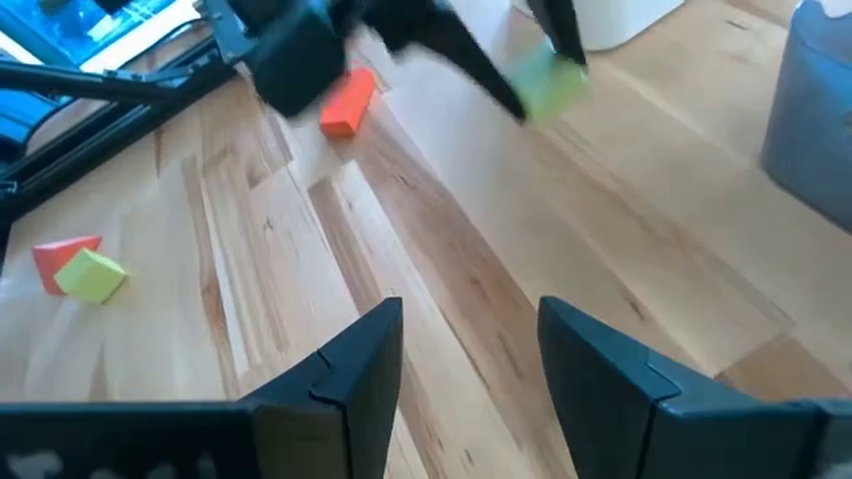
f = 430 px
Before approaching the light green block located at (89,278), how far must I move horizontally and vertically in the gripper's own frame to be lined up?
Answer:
29 centimeters to the left, 9 centimeters down
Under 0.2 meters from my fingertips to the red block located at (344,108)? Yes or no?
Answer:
no
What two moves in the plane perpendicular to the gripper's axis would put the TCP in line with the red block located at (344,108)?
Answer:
8 centimeters to the left, 3 centimeters up
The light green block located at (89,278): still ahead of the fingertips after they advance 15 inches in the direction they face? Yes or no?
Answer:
no
